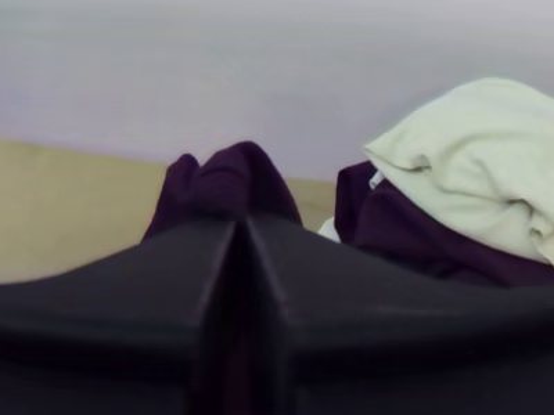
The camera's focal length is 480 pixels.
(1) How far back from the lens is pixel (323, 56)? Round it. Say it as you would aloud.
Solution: Forty-eight centimetres
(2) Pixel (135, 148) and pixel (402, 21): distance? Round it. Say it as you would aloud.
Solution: Thirty-five centimetres
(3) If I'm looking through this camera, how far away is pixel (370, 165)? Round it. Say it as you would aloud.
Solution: Thirty-two centimetres
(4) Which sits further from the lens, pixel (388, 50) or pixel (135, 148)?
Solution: Pixel (135, 148)
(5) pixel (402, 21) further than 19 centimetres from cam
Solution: Yes
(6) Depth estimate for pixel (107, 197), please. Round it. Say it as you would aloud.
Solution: Forty-two centimetres
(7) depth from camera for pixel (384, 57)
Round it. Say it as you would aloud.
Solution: Forty-seven centimetres
